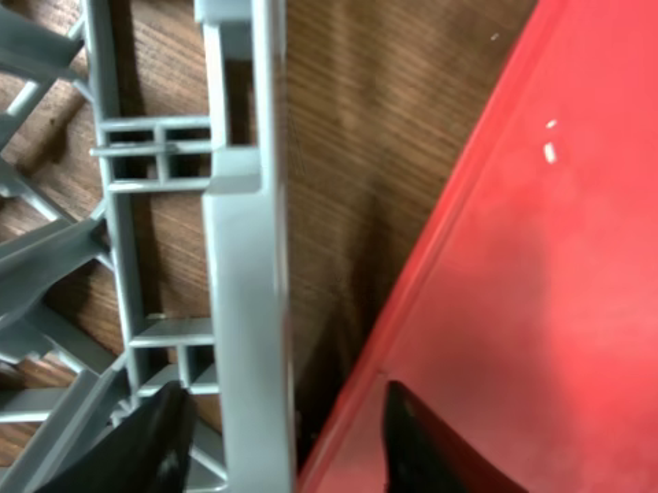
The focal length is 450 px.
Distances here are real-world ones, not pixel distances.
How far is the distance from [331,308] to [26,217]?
11.5 centimetres

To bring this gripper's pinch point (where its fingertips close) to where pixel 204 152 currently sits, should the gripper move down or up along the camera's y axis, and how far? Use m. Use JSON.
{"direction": "up", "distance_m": 0.066}

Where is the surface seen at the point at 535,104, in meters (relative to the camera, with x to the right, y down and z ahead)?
(0.073, -0.051, 0.165)

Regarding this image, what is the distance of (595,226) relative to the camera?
18.0 centimetres

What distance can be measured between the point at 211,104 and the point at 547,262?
13.9cm

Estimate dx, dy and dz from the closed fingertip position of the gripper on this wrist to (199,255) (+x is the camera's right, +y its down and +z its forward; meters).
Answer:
(-0.037, -0.031, 0.062)

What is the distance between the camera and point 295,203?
16.2 centimetres

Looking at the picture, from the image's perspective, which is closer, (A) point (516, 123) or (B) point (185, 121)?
(B) point (185, 121)

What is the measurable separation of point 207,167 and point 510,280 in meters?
0.123

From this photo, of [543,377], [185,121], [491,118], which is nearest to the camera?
[185,121]

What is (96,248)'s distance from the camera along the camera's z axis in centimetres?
14.8

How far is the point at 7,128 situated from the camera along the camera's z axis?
5.34 inches

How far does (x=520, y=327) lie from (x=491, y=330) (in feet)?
0.039

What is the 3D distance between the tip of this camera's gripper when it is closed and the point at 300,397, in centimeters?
8.7

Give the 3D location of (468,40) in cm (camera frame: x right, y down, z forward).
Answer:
(4.8, -7.2, 15.9)

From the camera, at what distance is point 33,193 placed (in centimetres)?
14.0

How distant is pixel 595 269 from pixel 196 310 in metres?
0.156

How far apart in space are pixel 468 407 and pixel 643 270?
0.088 meters

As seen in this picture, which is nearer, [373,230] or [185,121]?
[185,121]

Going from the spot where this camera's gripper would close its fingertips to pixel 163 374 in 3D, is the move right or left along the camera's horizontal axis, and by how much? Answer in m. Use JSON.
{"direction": "left", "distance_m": 0.053}

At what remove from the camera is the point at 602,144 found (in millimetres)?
172

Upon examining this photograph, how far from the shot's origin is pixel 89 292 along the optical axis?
157mm

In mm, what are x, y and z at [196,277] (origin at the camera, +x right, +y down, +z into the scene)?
(-48, 11, 159)

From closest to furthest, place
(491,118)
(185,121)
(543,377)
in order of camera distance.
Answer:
(185,121) → (491,118) → (543,377)

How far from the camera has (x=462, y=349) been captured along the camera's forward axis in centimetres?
18.4

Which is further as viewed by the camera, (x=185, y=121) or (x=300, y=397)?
(x=300, y=397)

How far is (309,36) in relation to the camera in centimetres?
14.8
